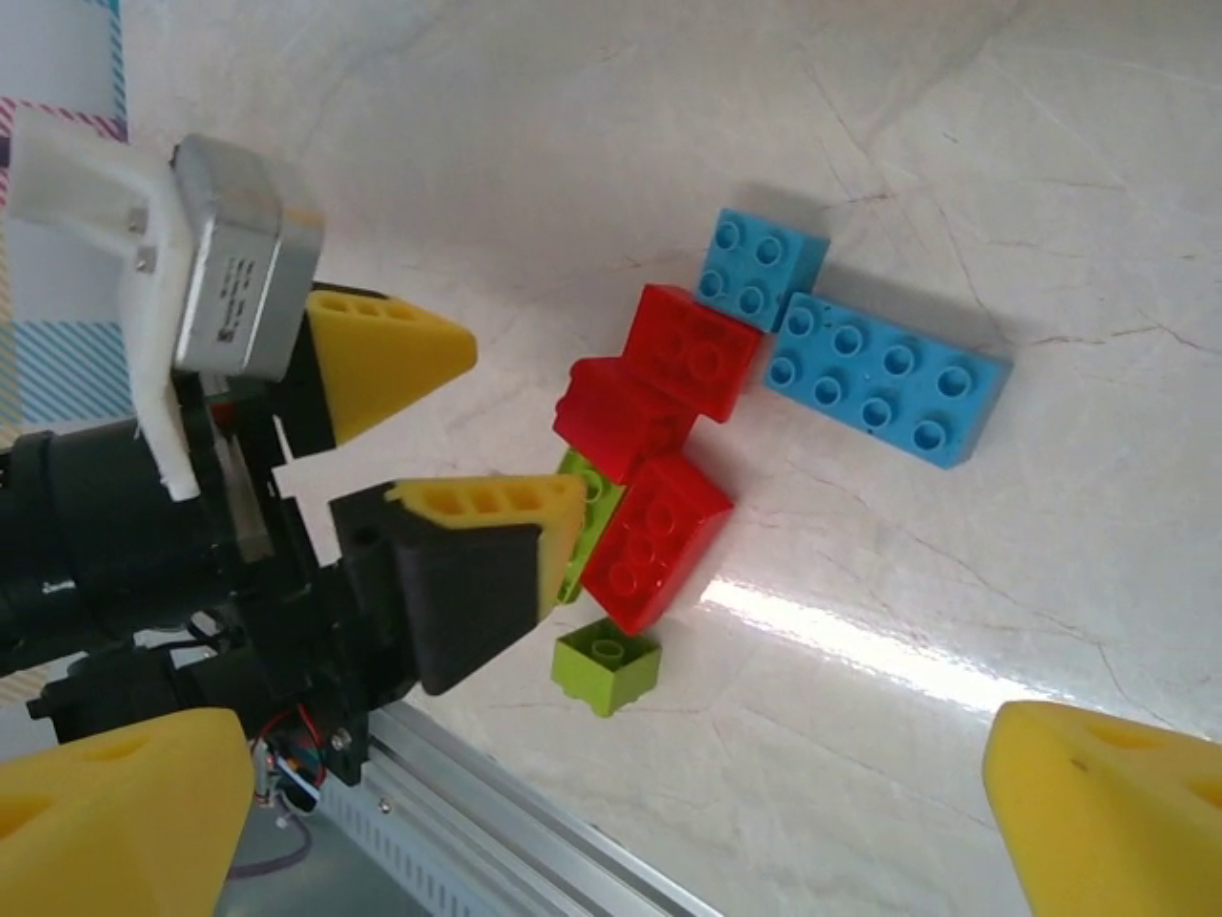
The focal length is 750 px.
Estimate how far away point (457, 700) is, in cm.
40.5
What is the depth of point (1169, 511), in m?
0.19
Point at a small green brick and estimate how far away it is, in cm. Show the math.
Position in the image: (604, 667)
Edges: (555, 644), (650, 689)
Size in the image = sqrt((650 - 555)^2 + (689 - 644)^2) = 105 px
True size ≈ 4.3 cm
Depth = focal length * true size / size in the image = 750 * 4.3 / 105 = 30.7 cm
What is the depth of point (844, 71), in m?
0.23
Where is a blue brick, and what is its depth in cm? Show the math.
Position in the image: (919, 392)
Edges: (777, 346), (986, 418)
Size in the image = sqrt((986 - 777)^2 + (418 - 346)^2) = 221 px
True size ≈ 6.4 cm
Depth = focal length * true size / size in the image = 750 * 6.4 / 221 = 21.7 cm
